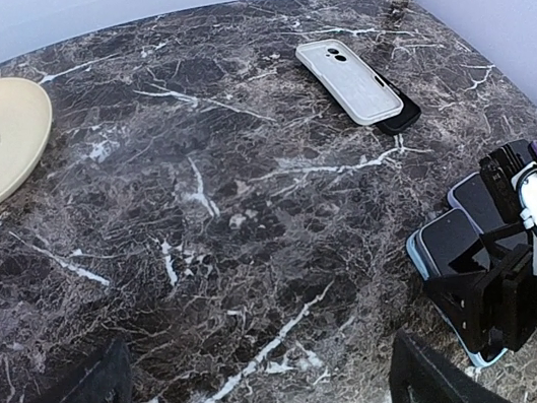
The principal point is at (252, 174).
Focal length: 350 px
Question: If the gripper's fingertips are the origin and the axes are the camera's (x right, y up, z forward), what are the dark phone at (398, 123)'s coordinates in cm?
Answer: (17.1, 11.6, 29.9)

